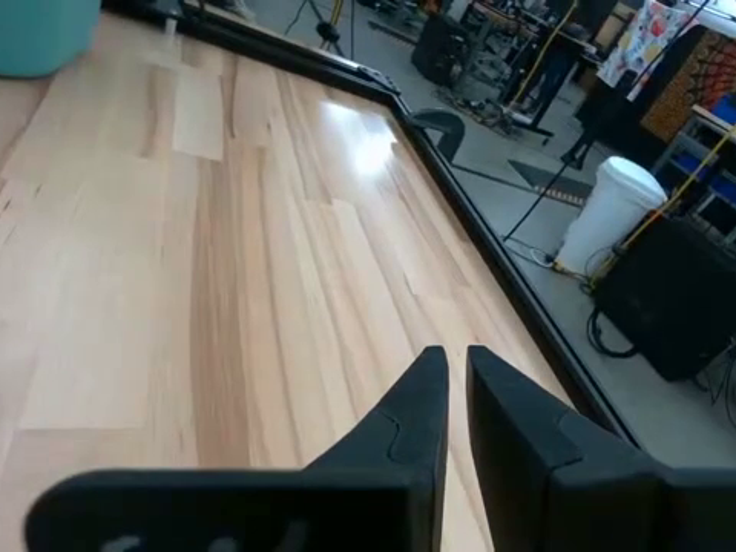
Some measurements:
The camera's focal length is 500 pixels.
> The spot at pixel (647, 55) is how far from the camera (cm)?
345.0cm
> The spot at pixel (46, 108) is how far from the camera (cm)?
40.1cm
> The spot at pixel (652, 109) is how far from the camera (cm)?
348.1cm
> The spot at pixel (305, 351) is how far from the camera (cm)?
30.7cm
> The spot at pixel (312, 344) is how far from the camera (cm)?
31.4cm
